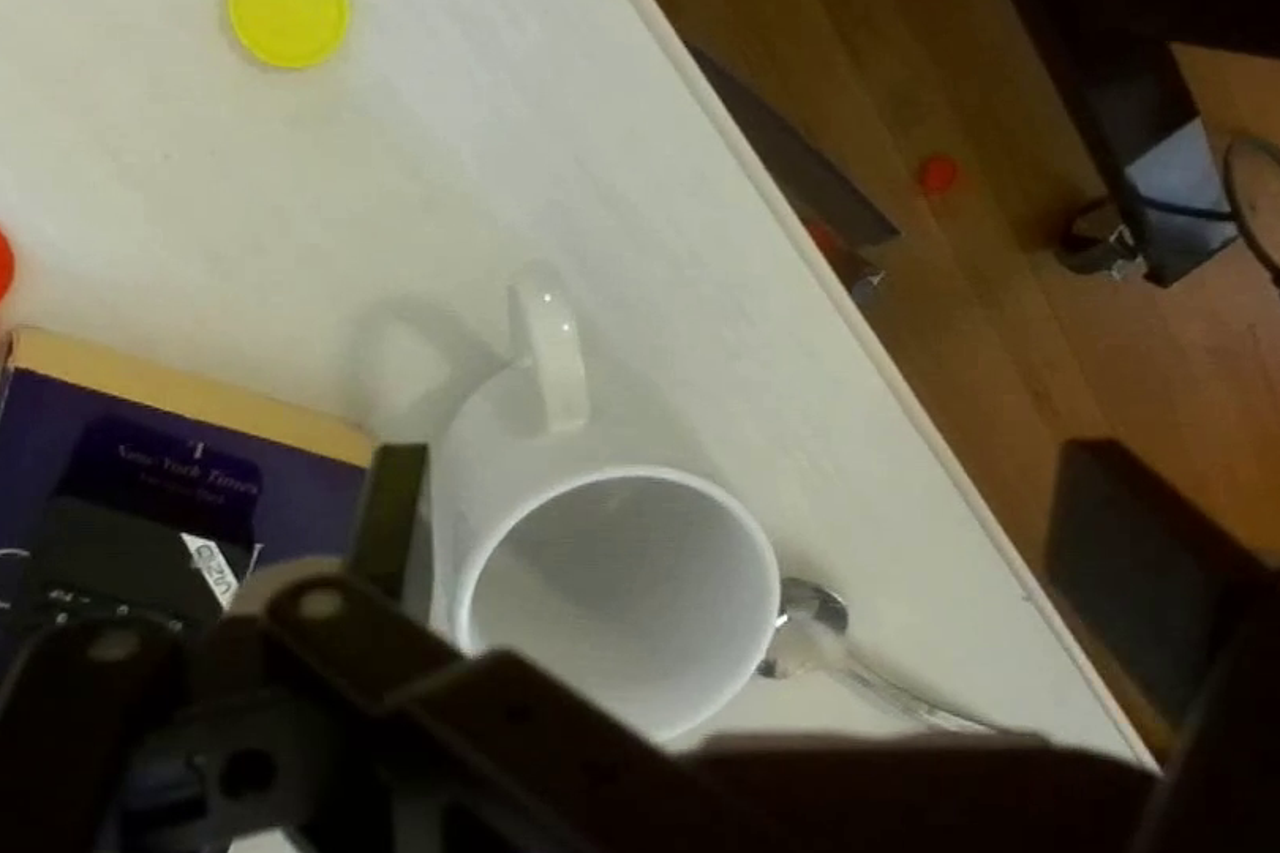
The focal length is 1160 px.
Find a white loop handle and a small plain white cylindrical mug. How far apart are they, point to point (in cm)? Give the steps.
White loop handle: at (541, 313), depth ≈ 28.1 cm
Small plain white cylindrical mug: at (604, 558), depth ≈ 35.1 cm
Offset across the image ≈ 7.5 cm
Depth offset = 35.1 - 28.1 = 7.0 cm
Straight-line distance = √(offset across the image² + depth offset²) = √(7.5² + 7.0²) = 10.3 cm
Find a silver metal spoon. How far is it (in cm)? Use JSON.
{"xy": [808, 645], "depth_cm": 39.6}
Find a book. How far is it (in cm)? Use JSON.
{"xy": [119, 439], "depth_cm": 32.1}
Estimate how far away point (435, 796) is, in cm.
9.2
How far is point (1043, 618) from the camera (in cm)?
43.0
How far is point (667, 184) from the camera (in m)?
0.351
